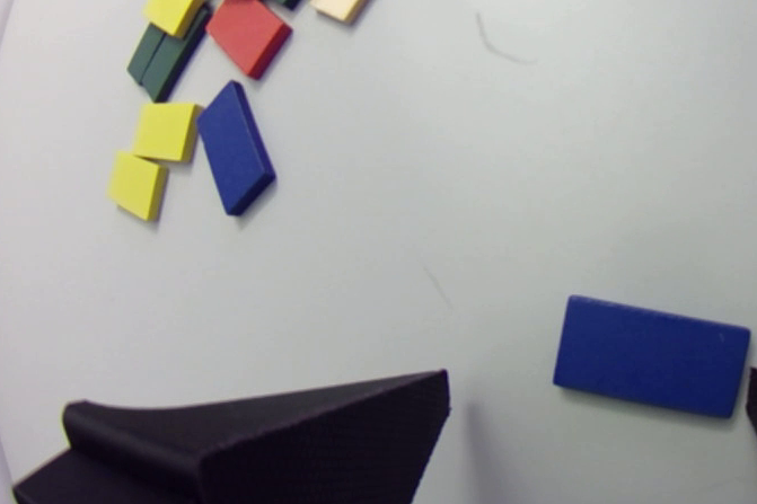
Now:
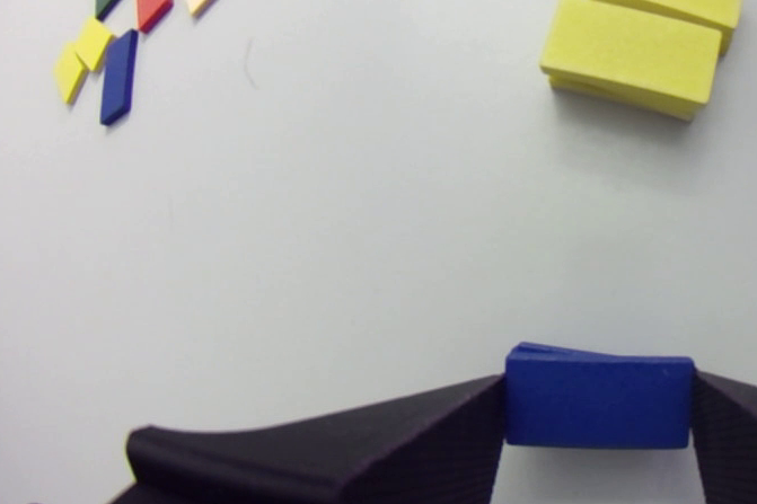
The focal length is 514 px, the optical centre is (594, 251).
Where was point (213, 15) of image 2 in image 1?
[379, 11]
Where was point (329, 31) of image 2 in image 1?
out of view
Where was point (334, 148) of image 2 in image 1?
[702, 91]
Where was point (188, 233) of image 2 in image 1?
[486, 287]
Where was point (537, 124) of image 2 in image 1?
out of view
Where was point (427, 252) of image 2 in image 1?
out of view
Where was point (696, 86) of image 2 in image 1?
out of view
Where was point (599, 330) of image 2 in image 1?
out of view
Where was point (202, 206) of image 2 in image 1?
[499, 240]
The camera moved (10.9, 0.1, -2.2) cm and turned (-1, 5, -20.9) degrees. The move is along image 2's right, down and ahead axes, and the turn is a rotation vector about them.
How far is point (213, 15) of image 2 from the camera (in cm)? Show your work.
Same point in image 1: (379, 11)
Lens distortion: too large to triangulate
Depth by eye ≈ 14.7 cm
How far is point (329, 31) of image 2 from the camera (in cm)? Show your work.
Same point in image 1: out of view, so can't triangulate
Depth by eye ≈ 14.5 cm
